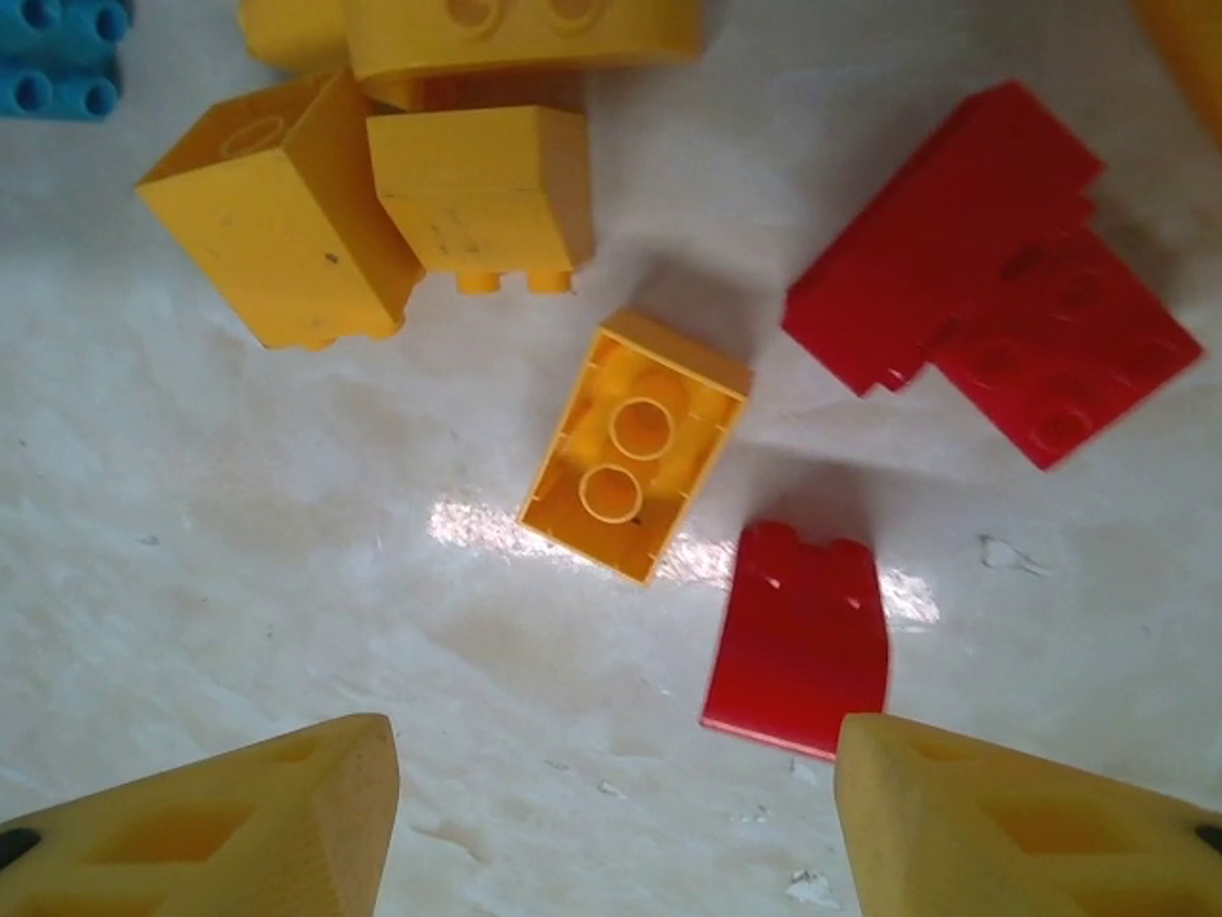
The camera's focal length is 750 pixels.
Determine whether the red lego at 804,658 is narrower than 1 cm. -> Nope.
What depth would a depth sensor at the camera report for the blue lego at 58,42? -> Roughly 15.2 cm from the viewpoint.
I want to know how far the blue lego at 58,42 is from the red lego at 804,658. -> Straight line: 19.3 cm.
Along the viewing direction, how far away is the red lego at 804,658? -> About 13.8 cm.
